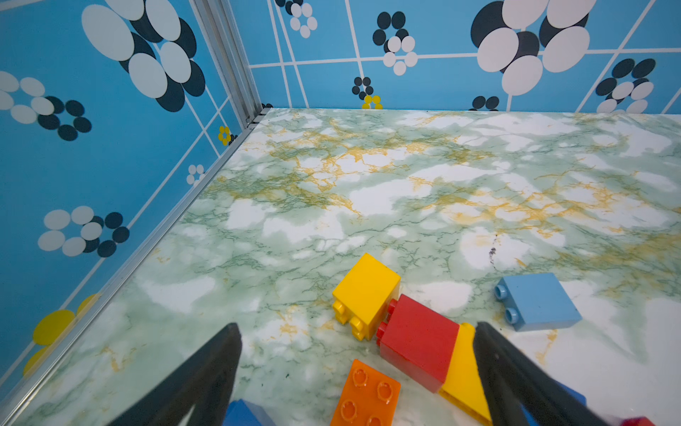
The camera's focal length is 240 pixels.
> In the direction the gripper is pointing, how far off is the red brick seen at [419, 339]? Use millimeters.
Looks like 29 millimeters.
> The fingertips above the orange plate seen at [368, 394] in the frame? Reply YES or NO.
YES.
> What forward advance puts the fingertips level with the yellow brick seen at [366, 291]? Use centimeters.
5.6 centimeters.
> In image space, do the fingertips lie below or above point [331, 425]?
In the picture, the fingertips are above point [331, 425].
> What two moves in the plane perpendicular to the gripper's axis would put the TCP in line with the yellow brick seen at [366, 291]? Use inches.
Move 0.4 inches to the right and 1.5 inches down.
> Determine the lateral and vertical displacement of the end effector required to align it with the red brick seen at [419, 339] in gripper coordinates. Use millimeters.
In gripper coordinates, pointing the fingers straight at the red brick seen at [419, 339] calls for a shift of 40 millimeters to the right and 45 millimeters down.
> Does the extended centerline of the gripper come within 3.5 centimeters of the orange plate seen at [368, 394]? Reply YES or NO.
NO
